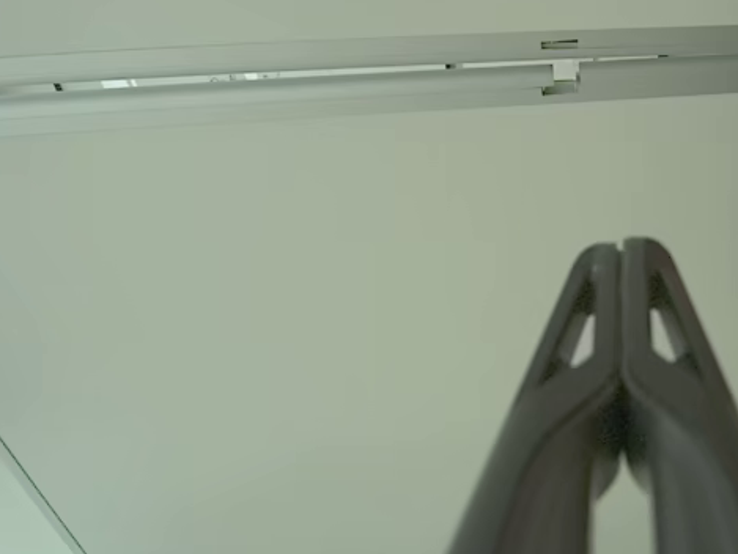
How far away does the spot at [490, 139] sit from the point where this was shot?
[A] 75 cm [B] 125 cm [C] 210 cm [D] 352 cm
A

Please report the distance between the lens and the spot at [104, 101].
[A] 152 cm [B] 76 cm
B

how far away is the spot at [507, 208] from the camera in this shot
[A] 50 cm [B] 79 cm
B

